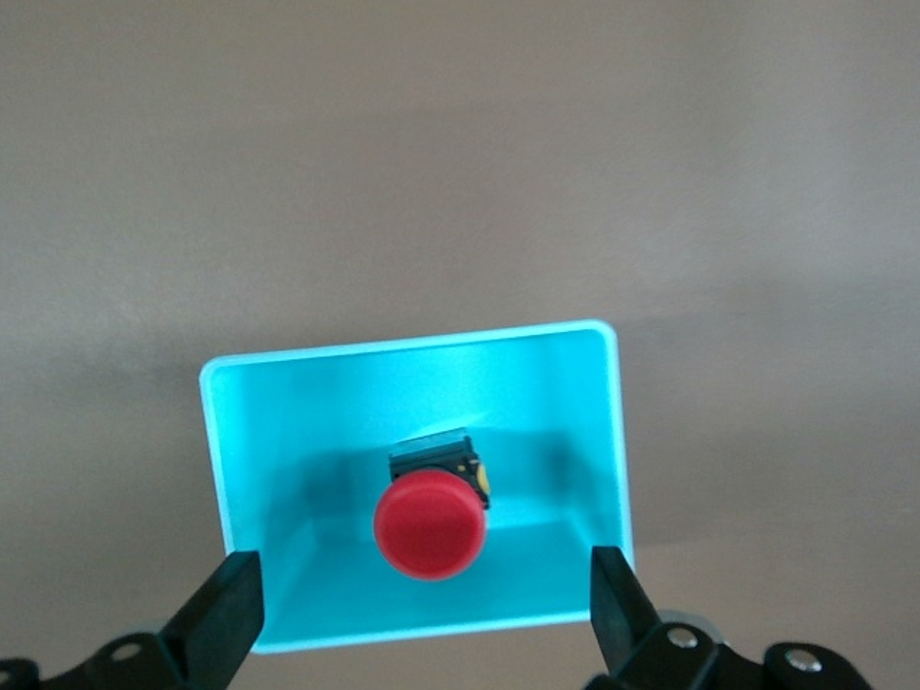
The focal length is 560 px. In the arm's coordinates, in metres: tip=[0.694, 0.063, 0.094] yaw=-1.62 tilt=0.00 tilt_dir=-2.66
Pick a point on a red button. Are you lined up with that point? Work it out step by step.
Red button: at (429, 521)
Spot straight below the gripper: (433, 529)
Error right in the image ≈ -0.001 m
Error up in the image ≈ 0.003 m
Image right, in the arm's axes = (cos(yaw), sin(yaw)) = (cos(-1.62), sin(-1.62)) = (-0.049, -0.999)
Image up, in the arm's axes = (-sin(yaw), cos(yaw)) = (0.999, -0.049)
Move = error right * image right + error up * image up = -0.001 * (-0.049, -0.999) + 0.003 * (0.999, -0.049) = (0.003, 0.001) m
Target = tip + move = (0.694, 0.063) + (0.003, 0.001) = (0.697, 0.064) m
Length of the move = sqrt(0.003^2 + 0.001^2) = 0.003 m
Lined up (within 0.02 m)? 0.003 < 0.02, so yes
